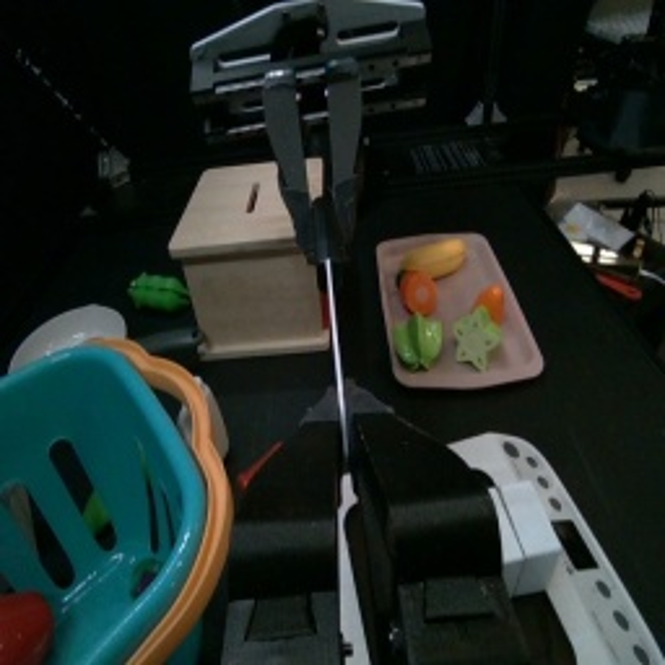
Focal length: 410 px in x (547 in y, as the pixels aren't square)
what depth is point (627,424) at
Around 34 cm

Give me the range from the camera to point (232,279).
Around 40 cm

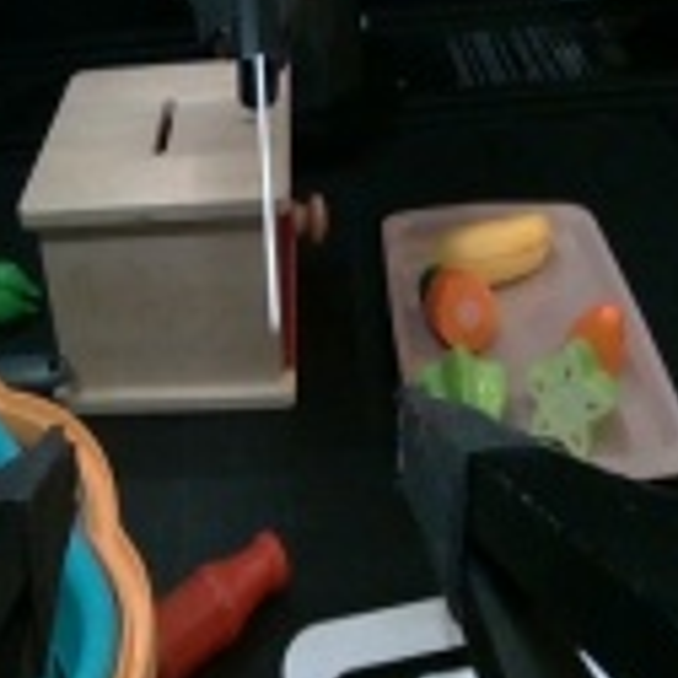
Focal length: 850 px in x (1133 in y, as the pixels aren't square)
what depth is point (589,137) at
Around 69 cm

Give me the range from the camera to point (368,104).
Around 72 cm

